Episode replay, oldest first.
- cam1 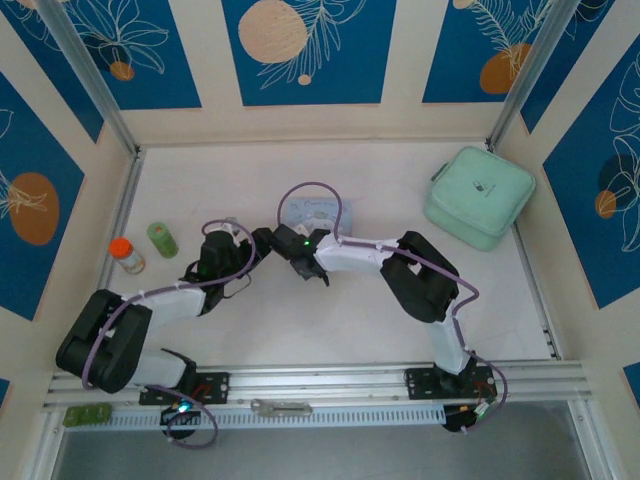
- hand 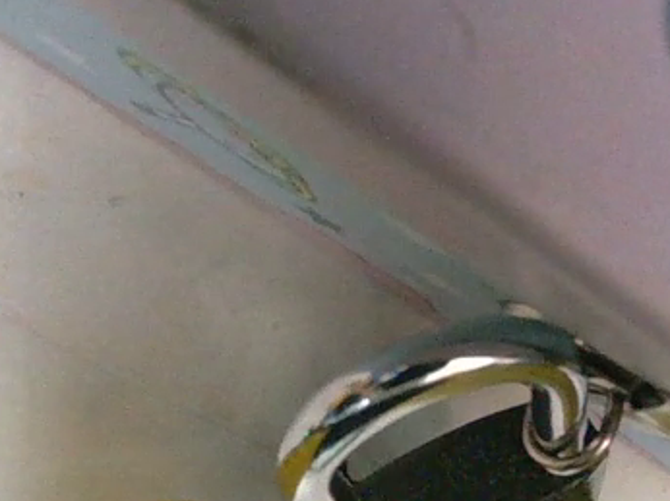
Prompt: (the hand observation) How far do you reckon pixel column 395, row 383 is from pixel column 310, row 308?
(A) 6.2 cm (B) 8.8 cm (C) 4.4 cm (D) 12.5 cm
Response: (C)

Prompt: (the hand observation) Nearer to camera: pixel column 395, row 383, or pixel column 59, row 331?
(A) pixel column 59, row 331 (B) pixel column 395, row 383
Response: (B)

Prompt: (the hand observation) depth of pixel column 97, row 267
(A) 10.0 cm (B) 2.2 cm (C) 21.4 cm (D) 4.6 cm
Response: (A)

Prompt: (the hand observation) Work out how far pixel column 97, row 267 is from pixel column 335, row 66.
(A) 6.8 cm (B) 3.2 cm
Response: (A)

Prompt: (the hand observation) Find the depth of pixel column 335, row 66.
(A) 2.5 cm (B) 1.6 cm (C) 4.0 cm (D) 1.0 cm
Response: (C)

